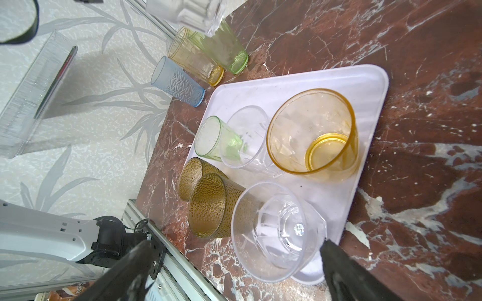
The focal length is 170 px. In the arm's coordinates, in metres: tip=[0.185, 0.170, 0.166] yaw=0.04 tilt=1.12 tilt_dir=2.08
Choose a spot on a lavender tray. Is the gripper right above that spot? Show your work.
Lavender tray: pixel (287, 81)
Where the gripper would land: (329, 246)
Gap right in the picture ≈ -0.013 m
Gap up in the picture ≈ 0.255 m
Picture right, in the arm's axes = (cos(yaw), sin(yaw)) = (cos(0.04), sin(0.04)) = (0.999, 0.040)
Picture up, in the arm's axes = (-sin(yaw), cos(yaw)) = (-0.040, 0.999)
Move = gap right * picture right + gap up * picture up = -0.013 * (0.999, 0.040) + 0.255 * (-0.040, 0.999) = (-0.023, 0.254) m
New position = tip + move = (0.185, 0.170) + (-0.023, 0.254) = (0.162, 0.424) m
Length of the move = sqrt((-0.023)^2 + 0.254^2) = 0.255 m
Lined up (within 0.02 m)? 0.255 >= 0.02, so no
